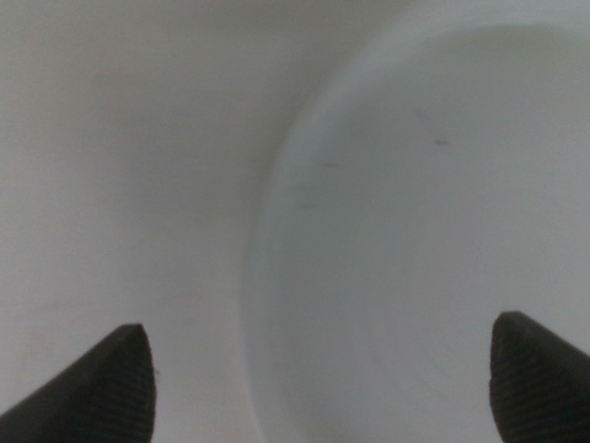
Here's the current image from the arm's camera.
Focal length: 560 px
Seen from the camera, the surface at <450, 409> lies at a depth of 7.2 inches.
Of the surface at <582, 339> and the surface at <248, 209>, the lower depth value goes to the surface at <248, 209>.
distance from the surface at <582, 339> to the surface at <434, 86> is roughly 4.1 inches
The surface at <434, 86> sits 6.4 inches from the camera.
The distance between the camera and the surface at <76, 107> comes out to 5.6 inches.
